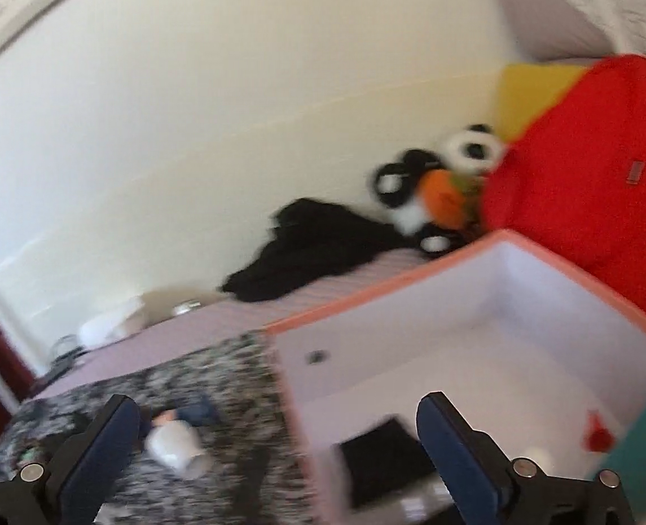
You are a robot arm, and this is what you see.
Prompt: What's the z-distance of point (x=155, y=210) from the camera, in millimeters? Just the number.
Response: 669

Prompt: Where along the depth axis is point (x=493, y=193), counting from the camera, in millimeters? Just the number.
Response: 422

Prompt: From the camera, how far is point (x=463, y=33), in millimeters? Just the number.
Response: 591

